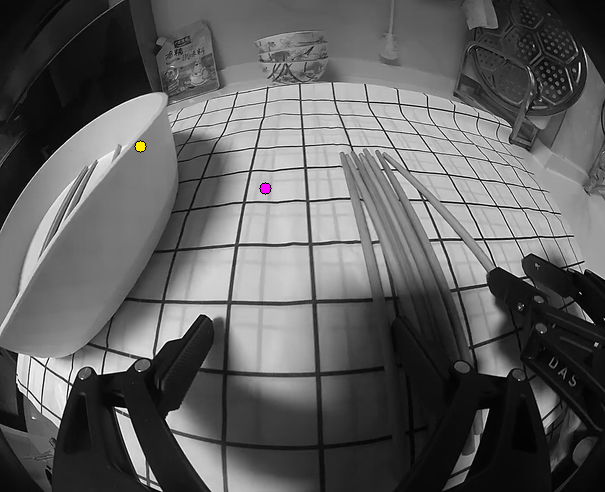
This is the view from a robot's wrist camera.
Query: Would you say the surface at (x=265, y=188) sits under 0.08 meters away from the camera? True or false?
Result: false
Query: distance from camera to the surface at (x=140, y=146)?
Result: From where the picture was taken, the surface at (x=140, y=146) is about 0.094 meters away.
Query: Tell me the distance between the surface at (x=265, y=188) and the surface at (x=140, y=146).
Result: The distance separating the surface at (x=265, y=188) and the surface at (x=140, y=146) is roughly 0.102 meters.
